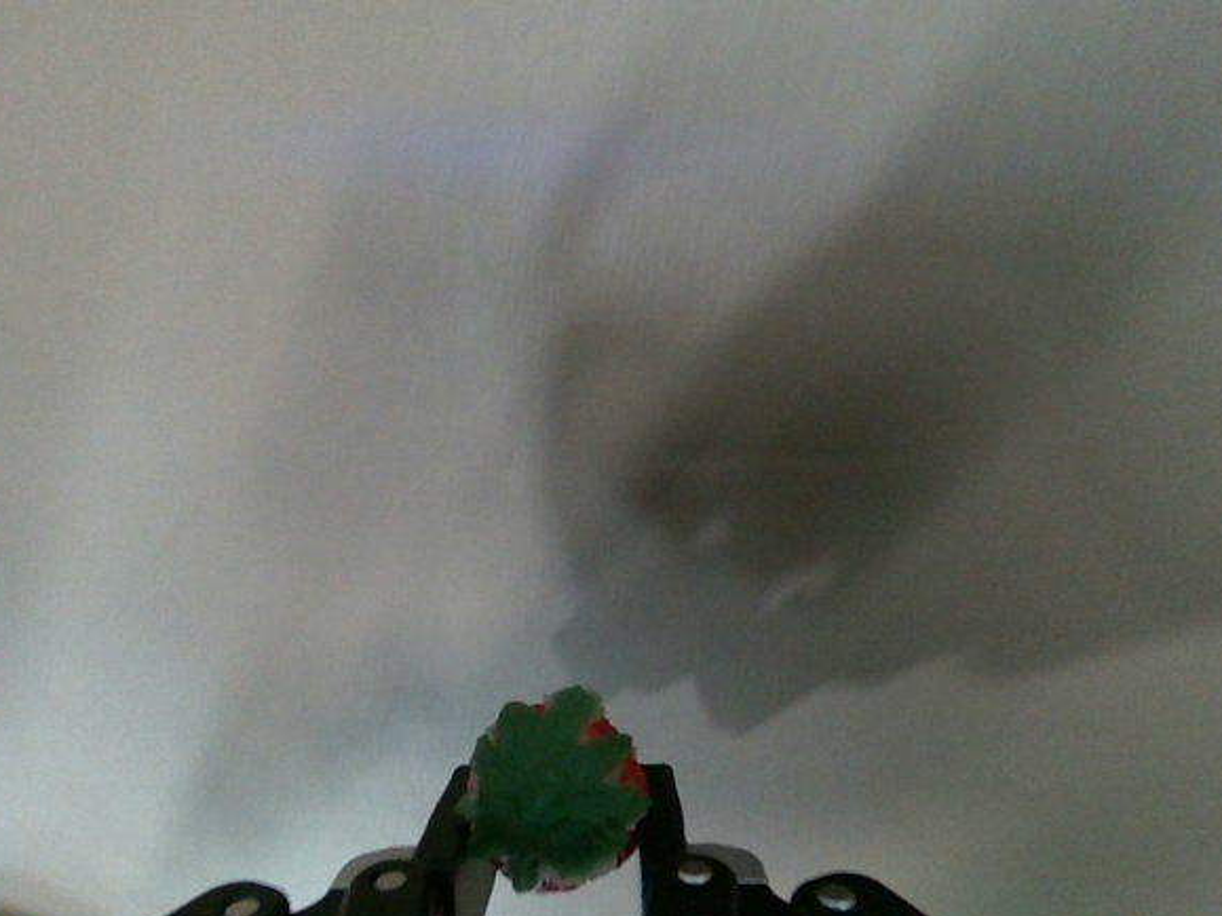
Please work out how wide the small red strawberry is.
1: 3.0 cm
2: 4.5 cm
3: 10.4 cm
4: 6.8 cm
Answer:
1
